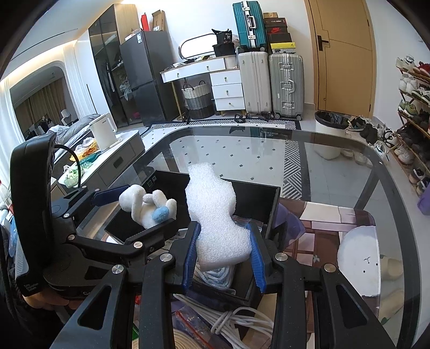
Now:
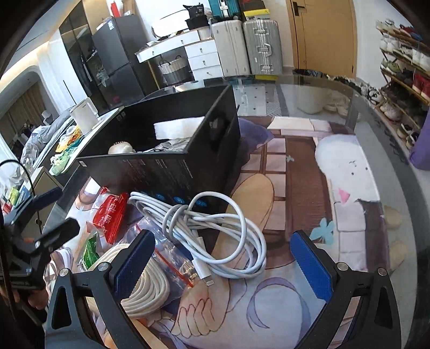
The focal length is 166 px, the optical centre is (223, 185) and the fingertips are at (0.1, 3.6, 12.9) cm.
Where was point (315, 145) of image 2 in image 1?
[340, 242]
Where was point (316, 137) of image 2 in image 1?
[342, 231]
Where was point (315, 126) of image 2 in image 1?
[341, 216]
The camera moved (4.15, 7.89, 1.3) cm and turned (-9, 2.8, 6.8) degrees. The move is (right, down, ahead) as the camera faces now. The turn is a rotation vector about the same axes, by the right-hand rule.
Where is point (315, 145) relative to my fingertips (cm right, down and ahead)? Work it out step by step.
Match in image 1: (340, 242)
Lens distortion: too large to triangulate
Estimated depth ≈ 17.6 cm
Right of the camera ≈ 11.4 cm
Down from the camera ≈ -5.0 cm
Offset = (right, down, depth) − fingertips = (11.4, -5.0, 17.6) − (0.1, 3.6, 12.9) = (11.3, -8.6, 4.7) cm
Between the fingers? no
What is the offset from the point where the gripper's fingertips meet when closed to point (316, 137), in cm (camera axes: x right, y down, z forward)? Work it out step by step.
Match in image 1: (342, 231)
Lens distortion: too large to triangulate
Estimated depth ≈ 18.5 cm
Right of the camera ≈ 12.3 cm
Down from the camera ≈ -6.4 cm
Offset = (right, down, depth) − fingertips = (12.3, -6.4, 18.5) − (0.1, 3.6, 12.9) = (12.2, -10.0, 5.6) cm
Between the fingers? no
